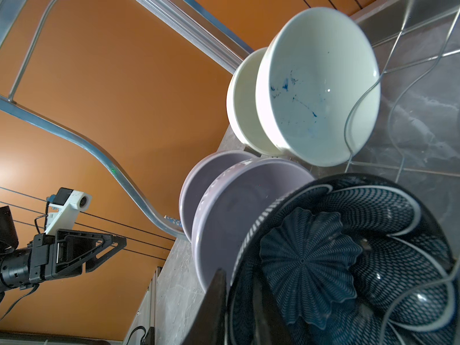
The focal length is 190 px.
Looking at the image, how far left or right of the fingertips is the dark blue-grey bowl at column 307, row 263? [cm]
4.3 to the right
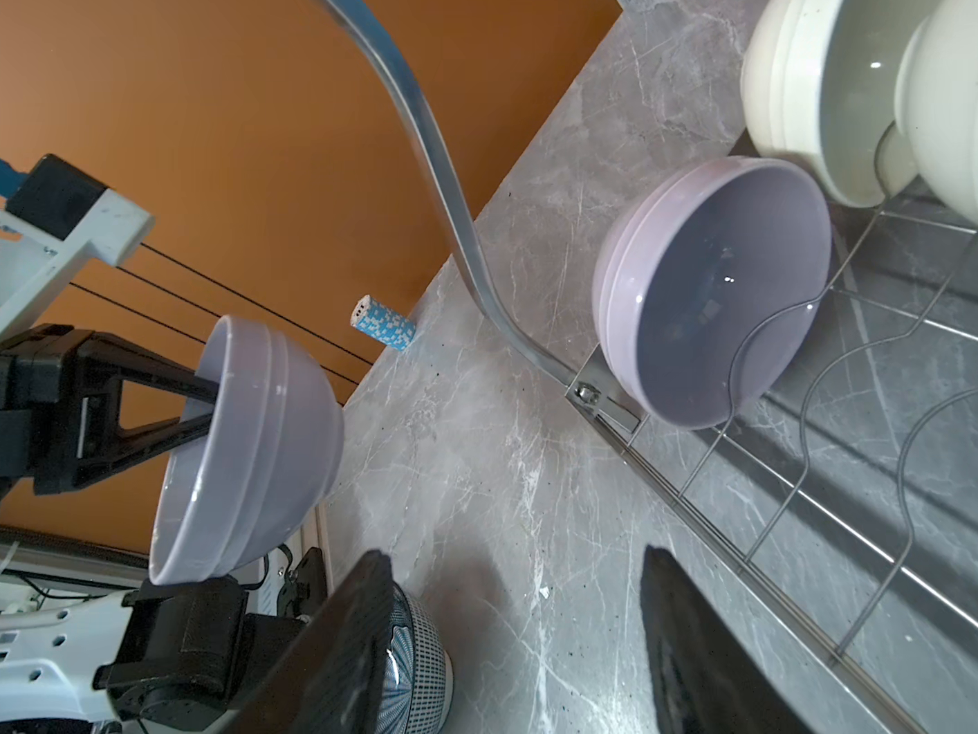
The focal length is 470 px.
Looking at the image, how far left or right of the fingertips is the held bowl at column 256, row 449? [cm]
11.2 to the left
